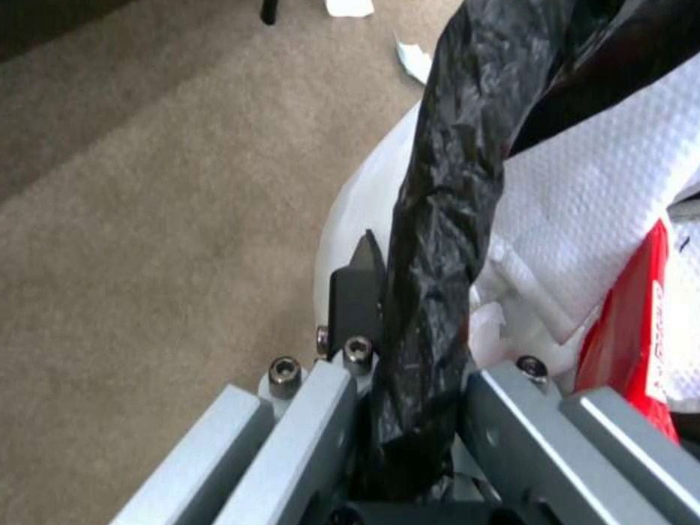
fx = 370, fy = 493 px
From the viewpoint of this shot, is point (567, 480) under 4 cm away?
nope
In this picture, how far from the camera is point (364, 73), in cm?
approx. 67.5 cm
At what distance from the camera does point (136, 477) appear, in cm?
approx. 36.7 cm
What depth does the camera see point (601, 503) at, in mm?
approx. 61 mm
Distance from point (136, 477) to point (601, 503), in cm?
approx. 42.2 cm
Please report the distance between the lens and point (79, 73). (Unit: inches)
approx. 18.6 in
